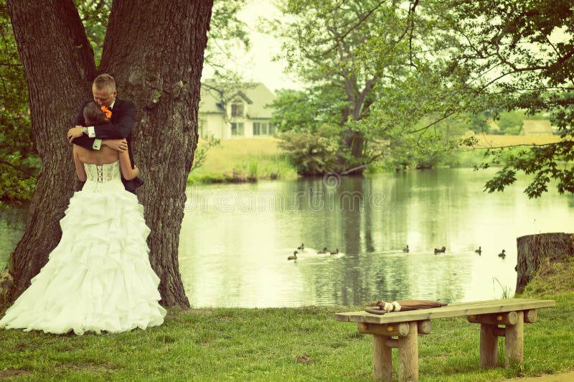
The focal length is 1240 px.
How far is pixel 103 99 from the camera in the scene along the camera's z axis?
1302 centimetres

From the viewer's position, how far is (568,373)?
10.5 m

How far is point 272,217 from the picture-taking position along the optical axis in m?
47.9

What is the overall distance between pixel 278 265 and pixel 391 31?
25.2 ft

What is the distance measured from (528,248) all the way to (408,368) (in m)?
12.4

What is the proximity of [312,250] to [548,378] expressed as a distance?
23.5m

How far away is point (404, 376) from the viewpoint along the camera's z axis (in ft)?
32.1

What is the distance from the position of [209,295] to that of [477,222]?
2155 cm

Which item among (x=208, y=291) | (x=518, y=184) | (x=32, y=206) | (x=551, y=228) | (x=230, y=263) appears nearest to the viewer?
(x=32, y=206)

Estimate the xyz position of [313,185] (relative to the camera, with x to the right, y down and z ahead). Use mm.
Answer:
(1575, -324, 74673)

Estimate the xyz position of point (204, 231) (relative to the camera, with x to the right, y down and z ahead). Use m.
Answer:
(-2.78, 1.36, 41.67)

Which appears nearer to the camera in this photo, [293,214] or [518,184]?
[293,214]

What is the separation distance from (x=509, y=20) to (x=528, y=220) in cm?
2343

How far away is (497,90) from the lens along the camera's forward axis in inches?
903

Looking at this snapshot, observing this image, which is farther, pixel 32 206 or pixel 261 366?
pixel 32 206

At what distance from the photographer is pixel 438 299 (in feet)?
75.3

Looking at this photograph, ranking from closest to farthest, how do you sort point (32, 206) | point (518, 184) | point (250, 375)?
point (250, 375) → point (32, 206) → point (518, 184)

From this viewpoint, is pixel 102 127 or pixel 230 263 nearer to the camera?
pixel 102 127

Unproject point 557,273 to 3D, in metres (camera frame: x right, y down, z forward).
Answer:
(4.55, 1.38, 20.89)

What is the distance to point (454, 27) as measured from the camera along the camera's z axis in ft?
73.7

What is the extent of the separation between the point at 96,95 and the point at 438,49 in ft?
40.0

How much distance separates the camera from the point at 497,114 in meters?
21.9

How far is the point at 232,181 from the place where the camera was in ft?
259
